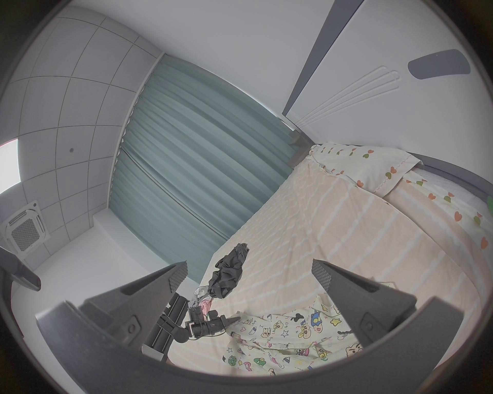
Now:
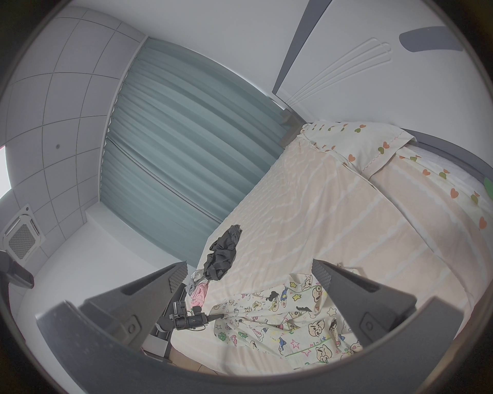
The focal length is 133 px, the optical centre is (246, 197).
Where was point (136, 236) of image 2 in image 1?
[141, 246]
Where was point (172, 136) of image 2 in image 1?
[185, 152]
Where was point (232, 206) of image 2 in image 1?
[239, 224]
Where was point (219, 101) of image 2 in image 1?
[231, 121]
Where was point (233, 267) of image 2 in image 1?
[239, 287]
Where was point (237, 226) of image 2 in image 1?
[244, 245]
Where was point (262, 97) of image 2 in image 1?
[272, 118]
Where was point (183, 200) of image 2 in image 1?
[191, 215]
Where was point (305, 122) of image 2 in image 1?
[314, 143]
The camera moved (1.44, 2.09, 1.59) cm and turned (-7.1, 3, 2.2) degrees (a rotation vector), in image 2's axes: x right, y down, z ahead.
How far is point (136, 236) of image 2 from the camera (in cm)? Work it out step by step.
Same point in image 1: (141, 246)
Lens distortion: too large to triangulate
Estimated depth ≈ 228.8 cm
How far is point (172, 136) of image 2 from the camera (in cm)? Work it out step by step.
Same point in image 1: (185, 152)
Lens distortion: too large to triangulate
Estimated depth ≈ 149.3 cm
